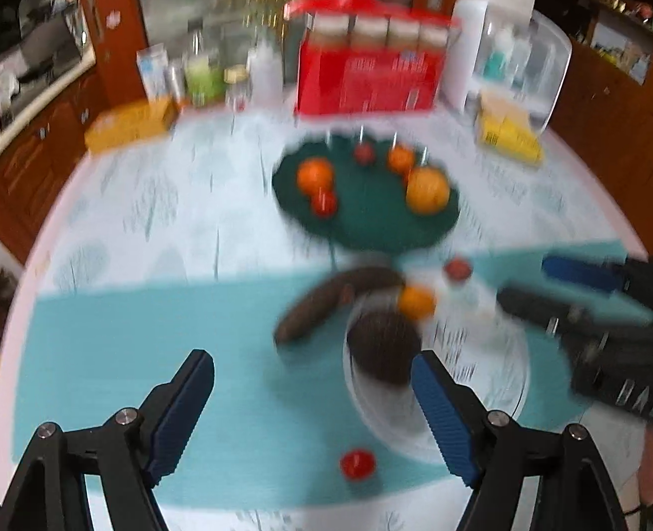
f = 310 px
Need the closer of the spot at (x=471, y=109) and the spot at (x=348, y=250) to the camera. Answer in a sentence.
Answer:
The spot at (x=348, y=250) is closer to the camera.
Find the depth of the spot at (x=201, y=318). Tell me briefly.
Answer:
28.5 centimeters, roughly.
Which is further into the scene, the spot at (x=556, y=329) or the spot at (x=121, y=354)? Tell me briefly.
Answer:
The spot at (x=121, y=354), I'd say.
Find the distance between the spot at (x=535, y=331) and the camera. Tell me briefly.
Answer:
Roughly 29.1 centimeters from the viewpoint.
What's the depth to the spot at (x=71, y=300)? Tell me briefly.
Answer:
Looks like 28.1 centimeters.
Give the 3D distance separating the spot at (x=556, y=329) and the spot at (x=348, y=250). Answer in a sentence.
Answer:
I'd say 22.6 centimeters.
